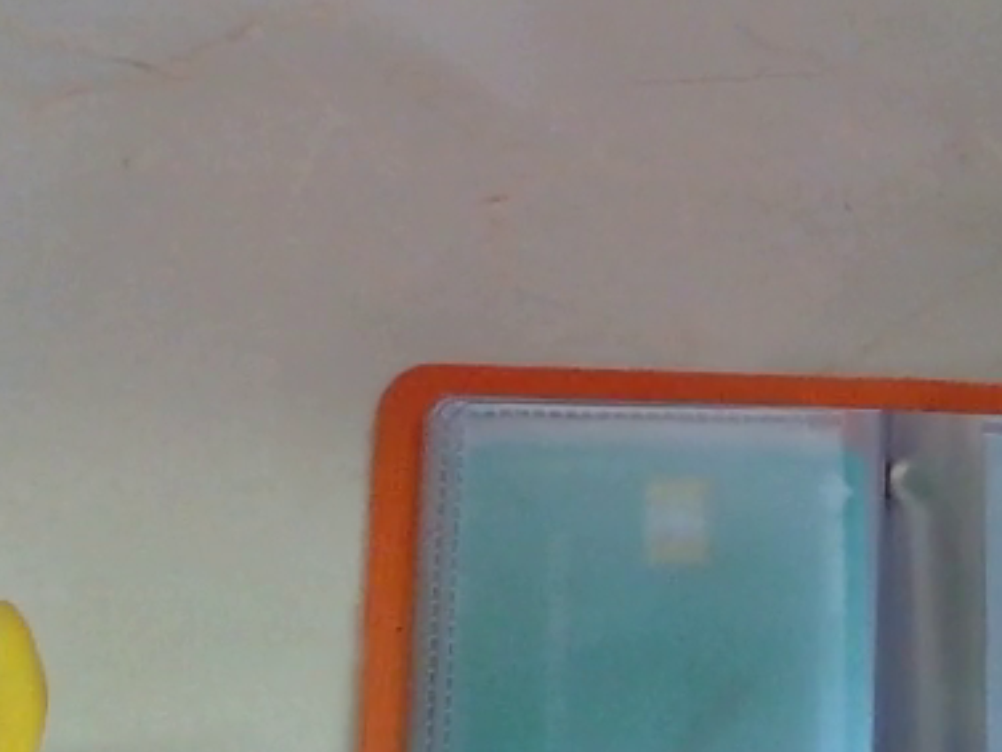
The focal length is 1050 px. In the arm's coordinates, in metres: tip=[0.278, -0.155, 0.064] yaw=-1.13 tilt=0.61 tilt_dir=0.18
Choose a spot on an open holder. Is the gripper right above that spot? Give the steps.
Open holder: pixel (753, 665)
Spot straight below the gripper: (497, 576)
Gap right in the picture: about 0.035 m
Gap up in the picture: about -0.013 m
Picture right, in the arm's axes = (cos(yaw), sin(yaw)) = (cos(-1.13), sin(-1.13)) = (0.427, -0.904)
Picture up, in the arm's axes = (-sin(yaw), cos(yaw)) = (0.904, 0.427)
Move = gap right * picture right + gap up * picture up = 0.035 * (0.427, -0.904) + (-0.013) * (0.904, 0.427) = (0.003, -0.037) m
Target = tip + move = (0.278, -0.155) + (0.003, -0.037) = (0.281, -0.192) m
Distance to move = sqrt(0.003^2 + (-0.037)^2) = 0.037 m
Lined up (within 0.02 m)? 0.037 >= 0.02, so no
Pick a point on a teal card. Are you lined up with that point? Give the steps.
Teal card: pixel (660, 665)
Spot straight below the gripper: (497, 576)
Gap right in the picture: about 0.022 m
Gap up in the picture: about -0.012 m
Picture right, in the arm's axes = (cos(yaw), sin(yaw)) = (cos(-1.13), sin(-1.13)) = (0.427, -0.904)
Picture up, in the arm's axes = (-sin(yaw), cos(yaw)) = (0.904, 0.427)
Move = gap right * picture right + gap up * picture up = 0.022 * (0.427, -0.904) + (-0.012) * (0.904, 0.427) = (-0.001, -0.025) m
Target = tip + move = (0.278, -0.155) + (-0.001, -0.025) = (0.277, -0.180) m
Distance to move = sqrt((-0.001)^2 + (-0.025)^2) = 0.025 m
Lined up (within 0.02 m)? 0.025 >= 0.02, so no
